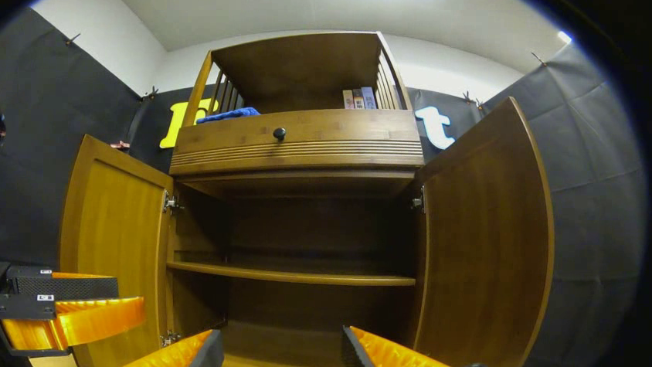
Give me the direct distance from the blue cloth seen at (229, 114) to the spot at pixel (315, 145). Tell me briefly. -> Close to 28.3 cm.
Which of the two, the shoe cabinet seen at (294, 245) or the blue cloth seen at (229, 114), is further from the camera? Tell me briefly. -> It would be the shoe cabinet.
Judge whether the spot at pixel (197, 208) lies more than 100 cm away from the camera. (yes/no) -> No.
